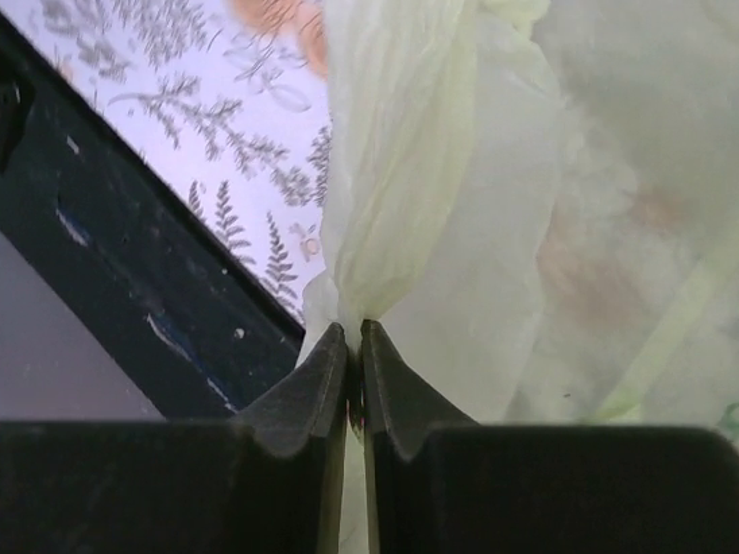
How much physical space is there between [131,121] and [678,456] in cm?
29.7

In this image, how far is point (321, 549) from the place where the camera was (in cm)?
6.5

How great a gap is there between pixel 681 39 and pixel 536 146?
55mm

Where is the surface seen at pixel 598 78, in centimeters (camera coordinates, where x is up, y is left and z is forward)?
(6.8, -7.9, 18.1)

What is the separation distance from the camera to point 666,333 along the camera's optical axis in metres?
0.197

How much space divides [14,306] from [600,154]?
1.294ft

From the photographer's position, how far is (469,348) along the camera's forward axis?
230mm

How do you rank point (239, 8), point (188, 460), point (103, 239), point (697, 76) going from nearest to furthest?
point (188, 460) < point (697, 76) < point (239, 8) < point (103, 239)

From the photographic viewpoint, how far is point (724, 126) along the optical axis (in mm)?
171

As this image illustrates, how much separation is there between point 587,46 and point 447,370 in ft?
0.455

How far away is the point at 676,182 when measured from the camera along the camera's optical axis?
18.1 cm

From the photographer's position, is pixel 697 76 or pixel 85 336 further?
pixel 85 336

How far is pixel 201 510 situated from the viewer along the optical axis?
1.21 inches

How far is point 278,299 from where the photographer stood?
27.0 cm

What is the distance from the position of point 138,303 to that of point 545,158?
24.6 cm

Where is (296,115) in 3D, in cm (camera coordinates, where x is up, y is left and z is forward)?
(7.2, 3.3, 23.4)

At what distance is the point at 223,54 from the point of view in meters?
0.240

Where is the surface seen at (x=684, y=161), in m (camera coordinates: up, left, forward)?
(0.039, -0.106, 0.178)

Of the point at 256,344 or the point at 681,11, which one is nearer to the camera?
the point at 681,11

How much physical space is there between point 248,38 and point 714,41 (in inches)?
7.04

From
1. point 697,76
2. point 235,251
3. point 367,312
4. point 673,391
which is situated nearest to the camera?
point 367,312

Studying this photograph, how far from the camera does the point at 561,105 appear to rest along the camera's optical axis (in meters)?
0.188

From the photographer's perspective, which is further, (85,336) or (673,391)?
(85,336)
